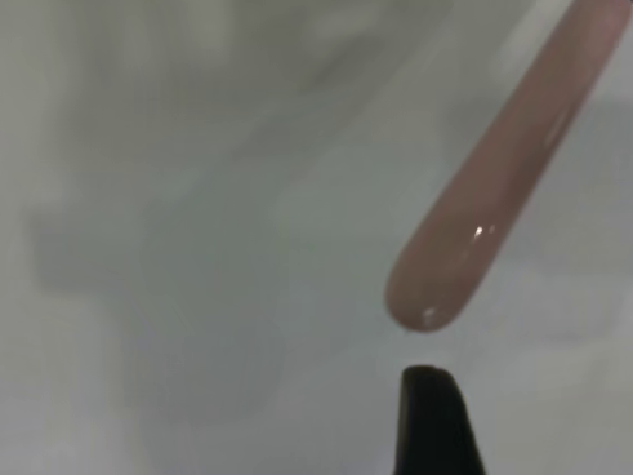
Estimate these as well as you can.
How far away from the viewer does the surface at (108, 156) sit (mm)?
=> 166 millimetres
What is the depth value of the surface at (629, 258) (mm)?
=> 185 millimetres
How far off is the surface at (311, 381) from whoever took this picture (mm)?
=> 194 millimetres
